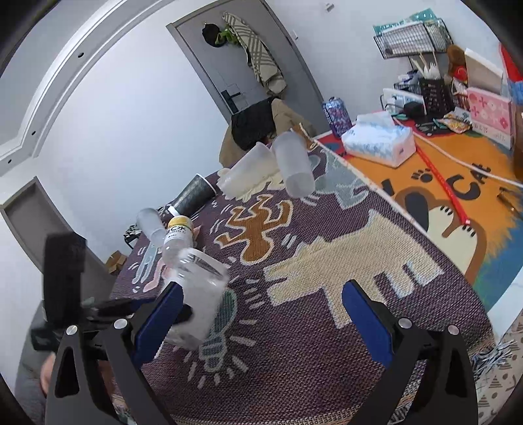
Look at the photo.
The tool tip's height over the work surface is 9.8 cm.
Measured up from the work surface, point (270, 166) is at 1.8 cm.
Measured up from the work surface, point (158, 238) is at 2.6 cm.
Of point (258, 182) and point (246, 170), point (258, 182) is lower.
